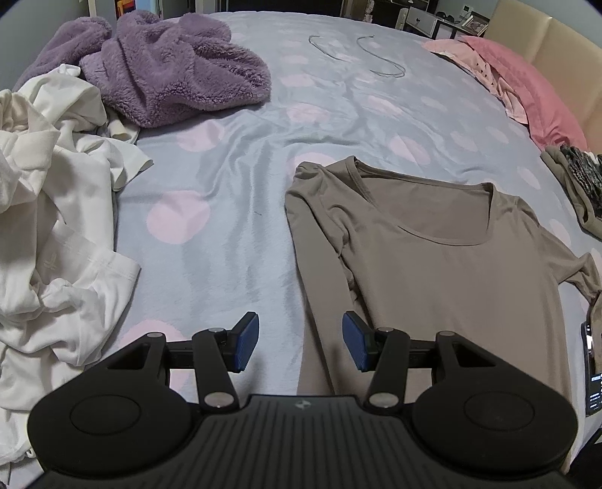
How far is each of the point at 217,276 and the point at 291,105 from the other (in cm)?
33.7

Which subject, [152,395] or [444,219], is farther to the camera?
[444,219]

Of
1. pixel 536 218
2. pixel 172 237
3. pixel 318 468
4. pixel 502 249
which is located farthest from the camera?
pixel 536 218

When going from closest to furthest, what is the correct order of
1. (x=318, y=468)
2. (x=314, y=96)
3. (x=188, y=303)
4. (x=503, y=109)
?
(x=318, y=468) → (x=188, y=303) → (x=314, y=96) → (x=503, y=109)

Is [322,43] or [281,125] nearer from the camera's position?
[281,125]

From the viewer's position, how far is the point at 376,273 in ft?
0.892

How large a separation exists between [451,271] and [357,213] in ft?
0.424

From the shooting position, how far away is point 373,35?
2.970ft

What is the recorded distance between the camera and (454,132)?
1.621 ft

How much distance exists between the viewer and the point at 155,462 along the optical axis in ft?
0.117

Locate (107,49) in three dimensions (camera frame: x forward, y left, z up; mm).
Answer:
(295, 338, 345)

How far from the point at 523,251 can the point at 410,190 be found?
0.206m

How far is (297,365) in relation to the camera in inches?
8.76

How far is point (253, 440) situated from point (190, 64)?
1.468ft

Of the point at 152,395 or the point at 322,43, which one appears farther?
the point at 322,43

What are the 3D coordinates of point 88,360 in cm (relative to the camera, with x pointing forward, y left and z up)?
(18.6, 19.8, -10.2)

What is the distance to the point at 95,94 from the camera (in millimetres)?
250

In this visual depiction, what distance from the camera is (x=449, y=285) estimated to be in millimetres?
279

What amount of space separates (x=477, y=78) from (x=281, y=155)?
1.056 m

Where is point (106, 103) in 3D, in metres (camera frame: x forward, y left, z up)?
(0.300, 0.297, 0.220)

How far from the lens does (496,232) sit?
339mm

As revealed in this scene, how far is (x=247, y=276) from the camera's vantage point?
26.0 cm

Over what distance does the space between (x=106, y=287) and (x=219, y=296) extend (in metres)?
0.112
